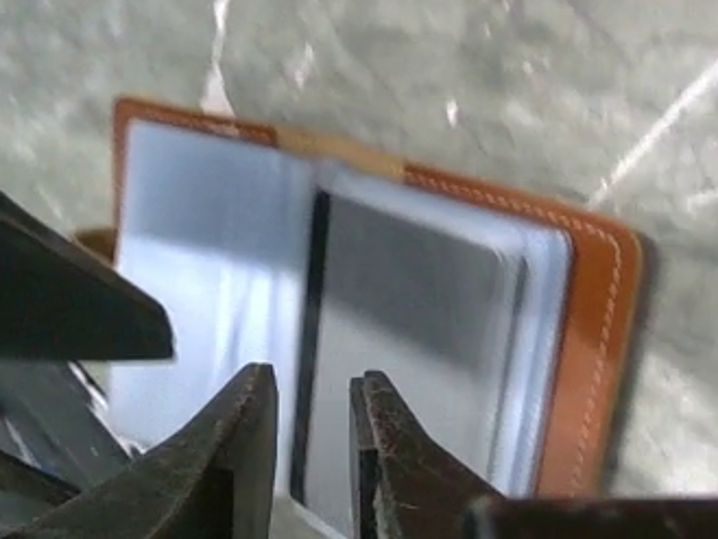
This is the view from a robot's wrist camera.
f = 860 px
**What's the range from the camera to pixel column 568, row 245?**
16.3 cm.

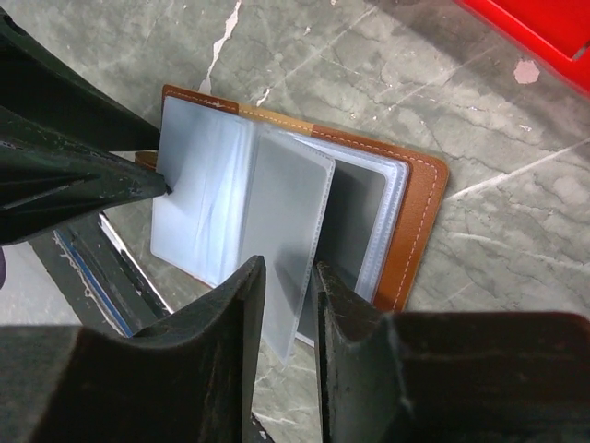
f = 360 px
**What's the range from the camera to pixel column 219, row 341?**
7.5 cm.

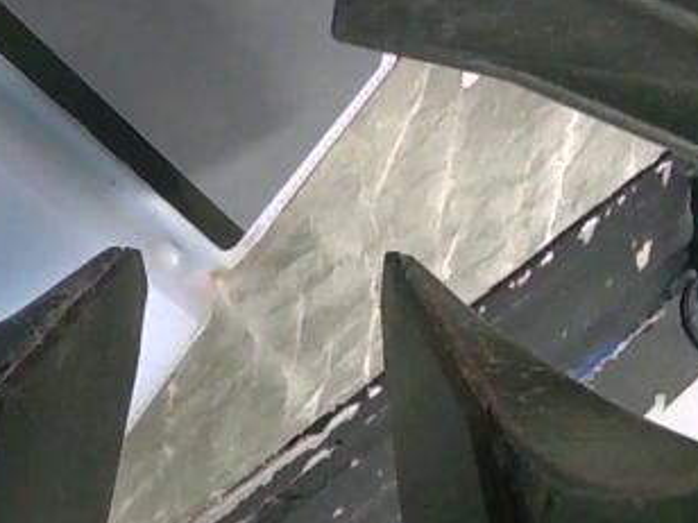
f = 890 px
**What's the range from the camera to pixel column 175, row 96?**
15.6 cm.

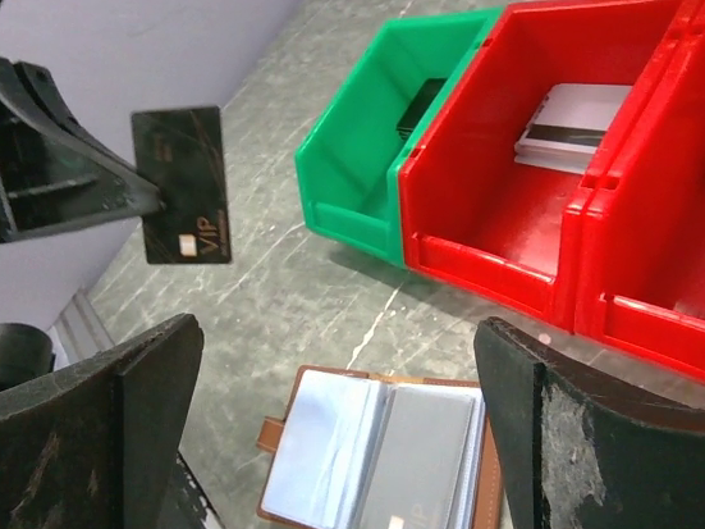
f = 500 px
**What's the range from the camera to pixel column 308, row 5?**
76.2 cm.

